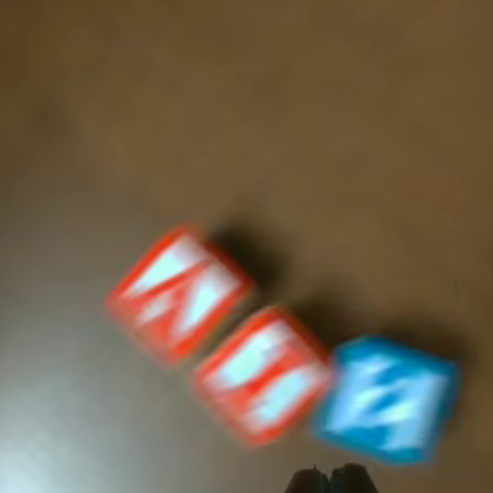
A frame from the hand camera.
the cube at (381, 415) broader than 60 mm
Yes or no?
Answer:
No
